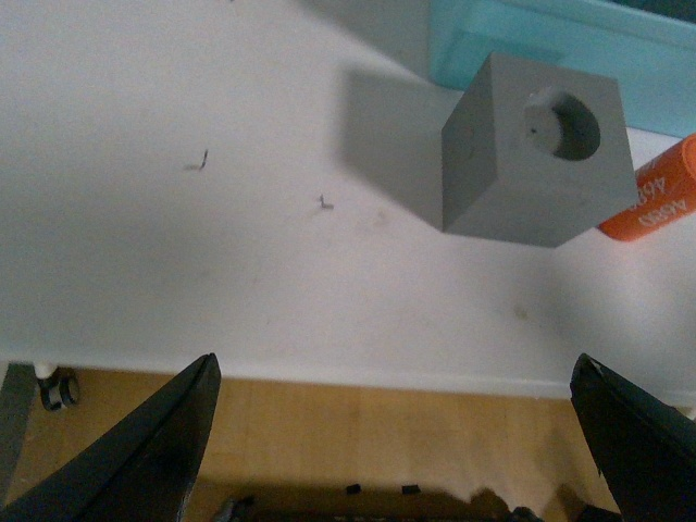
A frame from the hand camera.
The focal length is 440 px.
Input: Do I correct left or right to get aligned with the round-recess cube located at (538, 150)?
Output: right
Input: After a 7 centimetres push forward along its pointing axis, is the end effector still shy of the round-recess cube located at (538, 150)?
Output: Yes.
